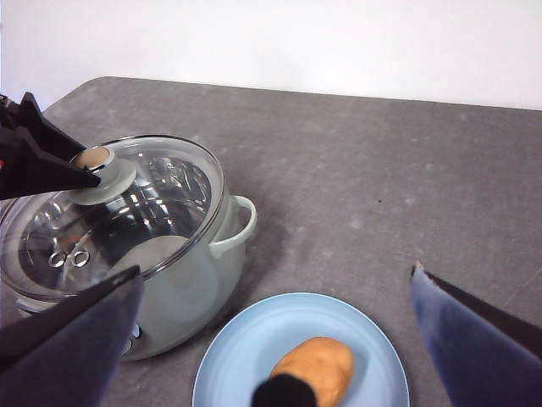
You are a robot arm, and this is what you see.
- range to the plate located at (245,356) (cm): 40.5
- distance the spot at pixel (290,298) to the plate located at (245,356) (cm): 7.8
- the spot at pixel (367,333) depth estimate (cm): 39.9
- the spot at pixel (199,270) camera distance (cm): 37.0
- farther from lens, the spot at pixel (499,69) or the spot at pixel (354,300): spot at pixel (499,69)
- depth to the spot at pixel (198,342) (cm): 42.9
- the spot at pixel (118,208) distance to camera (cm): 49.3
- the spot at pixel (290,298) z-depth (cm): 43.1
